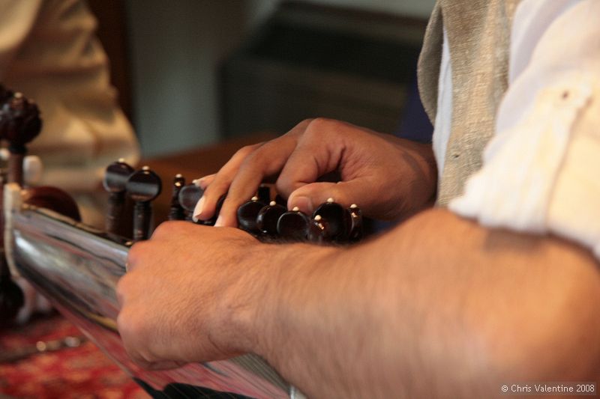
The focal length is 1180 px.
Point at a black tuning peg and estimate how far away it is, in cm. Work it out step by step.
Pixel: (116, 195)
Edge pixels: (115, 233), (119, 159)
Size in the image = √((119 − 115)² + (233 − 159)²) = 74 px
True size ≈ 5.5 cm
Depth = focal length × true size ÷ size in the image = 1180 × 5.5 ÷ 74 = 87.7 cm
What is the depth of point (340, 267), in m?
0.610
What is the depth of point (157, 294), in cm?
70.2
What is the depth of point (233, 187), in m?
0.778
